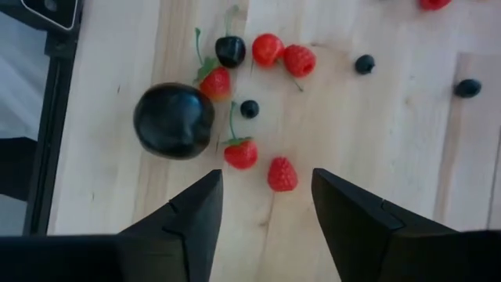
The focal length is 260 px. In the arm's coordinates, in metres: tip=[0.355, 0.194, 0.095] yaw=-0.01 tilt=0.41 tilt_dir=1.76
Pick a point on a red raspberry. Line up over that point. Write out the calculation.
Red raspberry: pixel (282, 174)
Spot straight below the gripper: (272, 168)
Error right in the image ≈ 0.008 m
Error up in the image ≈ -0.004 m
Image right, in the arm's axes = (cos(yaw), sin(yaw)) = (cos(-0.01), sin(-0.01)) = (1.000, -0.010)
Image up, in the arm's axes = (-sin(yaw), cos(yaw)) = (0.010, 1.000)
Move = error right · image right + error up · image up = 0.008 · (1.000, -0.010) + (-0.004) · (0.010, 1.000) = (0.008, -0.004) m
Goal = tip + move = (0.355, 0.194) + (0.008, -0.004) = (0.363, 0.190) m
Length of the move = √(0.008² + (-0.004)²) = 0.009 m
Lined up already (within 0.02 m)? 0.009 < 0.02, so yes
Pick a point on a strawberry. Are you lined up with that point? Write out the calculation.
Strawberry: pixel (240, 153)
Spot straight below the gripper: (272, 168)
Error right in the image ≈ -0.024 m
Error up in the image ≈ 0.012 m
Image right, in the arm's axes = (cos(yaw), sin(yaw)) = (cos(-0.01), sin(-0.01)) = (1.000, -0.010)
Image up, in the arm's axes = (-sin(yaw), cos(yaw)) = (0.010, 1.000)
Move = error right · image right + error up · image up = -0.024 · (1.000, -0.010) + 0.012 · (0.010, 1.000) = (-0.024, 0.012) m
Goal = tip + move = (0.355, 0.194) + (-0.024, 0.012) = (0.331, 0.206) m
Length of the move = √((-0.024)² + 0.012²) = 0.027 m
Lined up (within 0.02 m)? 0.027 ≥ 0.02, so no
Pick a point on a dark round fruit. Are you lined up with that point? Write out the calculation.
Dark round fruit: pixel (174, 121)
Spot straight below the gripper: (272, 168)
Error right in the image ≈ -0.064 m
Error up in the image ≈ 0.032 m
Image right, in the arm's axes = (cos(yaw), sin(yaw)) = (cos(-0.01), sin(-0.01)) = (1.000, -0.010)
Image up, in the arm's axes = (-sin(yaw), cos(yaw)) = (0.010, 1.000)
Move = error right · image right + error up · image up = -0.064 · (1.000, -0.010) + 0.032 · (0.010, 1.000) = (-0.064, 0.033) m
Goal = tip + move = (0.355, 0.194) + (-0.064, 0.033) = (0.291, 0.227) m
Length of the move = √((-0.064)² + 0.033²) = 0.072 m
Lined up (within 0.02 m)? 0.072 ≥ 0.02, so no
